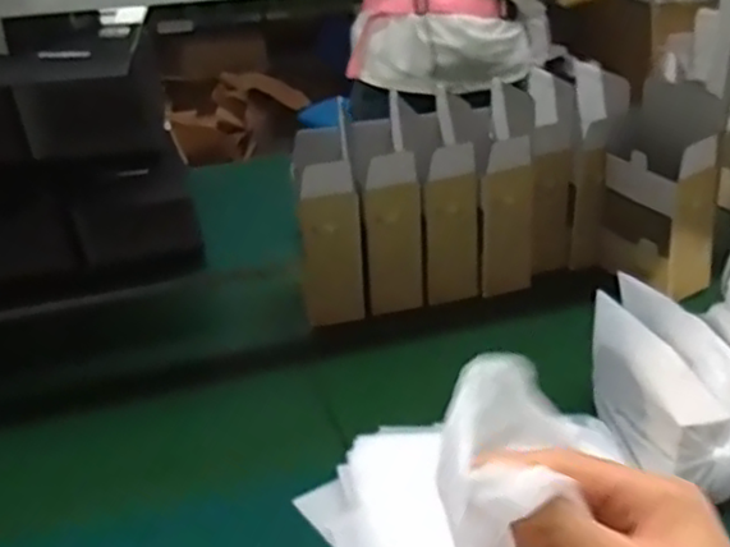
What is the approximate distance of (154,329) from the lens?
0.962 metres

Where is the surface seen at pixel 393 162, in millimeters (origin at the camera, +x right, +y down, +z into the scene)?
(31, -120, 879)

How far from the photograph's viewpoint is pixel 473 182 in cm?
91.9

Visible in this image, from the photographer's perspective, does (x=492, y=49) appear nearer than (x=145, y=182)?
No

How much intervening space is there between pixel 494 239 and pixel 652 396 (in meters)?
0.358

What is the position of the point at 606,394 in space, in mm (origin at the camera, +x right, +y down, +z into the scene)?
(212, 106, 709)

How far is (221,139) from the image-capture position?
2080mm

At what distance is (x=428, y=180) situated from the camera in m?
0.896

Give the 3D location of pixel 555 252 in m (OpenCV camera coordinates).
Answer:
(0.243, -0.027, 1.030)

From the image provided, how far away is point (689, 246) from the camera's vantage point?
91.8 cm

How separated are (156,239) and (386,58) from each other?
603 mm

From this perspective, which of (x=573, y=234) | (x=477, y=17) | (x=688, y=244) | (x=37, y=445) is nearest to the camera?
(x=37, y=445)

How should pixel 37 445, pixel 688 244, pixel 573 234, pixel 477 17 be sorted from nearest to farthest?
pixel 37 445 → pixel 688 244 → pixel 573 234 → pixel 477 17

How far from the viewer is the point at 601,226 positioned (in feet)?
3.294

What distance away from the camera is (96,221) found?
3.231ft

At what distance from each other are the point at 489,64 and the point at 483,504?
1332 mm

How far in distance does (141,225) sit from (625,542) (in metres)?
0.852

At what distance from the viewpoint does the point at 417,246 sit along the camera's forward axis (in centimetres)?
94.0

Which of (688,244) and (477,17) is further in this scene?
(477,17)

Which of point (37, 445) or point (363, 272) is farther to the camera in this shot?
point (363, 272)

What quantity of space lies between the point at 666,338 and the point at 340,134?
1.428 feet

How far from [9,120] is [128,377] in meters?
0.327

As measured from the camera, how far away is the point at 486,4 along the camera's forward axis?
56.08 inches
